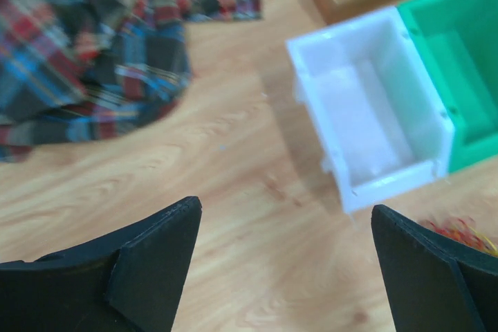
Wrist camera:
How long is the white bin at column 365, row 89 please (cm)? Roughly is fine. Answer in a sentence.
A ruler laid along the white bin at column 365, row 89 would read about 19 centimeters.
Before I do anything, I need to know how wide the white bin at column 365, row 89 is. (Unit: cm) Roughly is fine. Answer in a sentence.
The true width of the white bin at column 365, row 89 is 12 centimeters.
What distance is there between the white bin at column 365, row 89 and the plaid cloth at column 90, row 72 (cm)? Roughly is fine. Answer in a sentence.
The white bin at column 365, row 89 and the plaid cloth at column 90, row 72 are 33 centimeters apart.
